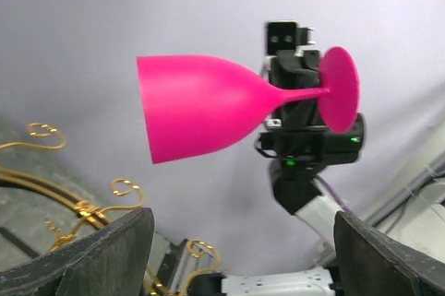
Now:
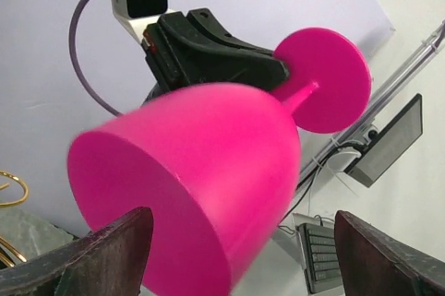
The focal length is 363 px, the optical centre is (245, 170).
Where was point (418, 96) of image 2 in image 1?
out of view
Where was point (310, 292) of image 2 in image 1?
out of view
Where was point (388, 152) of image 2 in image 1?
out of view
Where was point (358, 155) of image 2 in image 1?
out of view
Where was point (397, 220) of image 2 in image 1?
out of view
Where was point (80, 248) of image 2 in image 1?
on the gripper
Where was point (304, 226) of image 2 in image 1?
hidden
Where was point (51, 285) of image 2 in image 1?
on the gripper
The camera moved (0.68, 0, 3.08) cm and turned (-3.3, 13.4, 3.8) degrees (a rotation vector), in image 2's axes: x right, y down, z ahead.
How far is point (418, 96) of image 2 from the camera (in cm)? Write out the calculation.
Same point in image 1: out of view, so can't triangulate
Depth by eye ≈ 69.1 cm
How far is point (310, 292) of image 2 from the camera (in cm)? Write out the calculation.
Same point in image 1: out of view, so can't triangulate
Depth by eye ≈ 73.0 cm
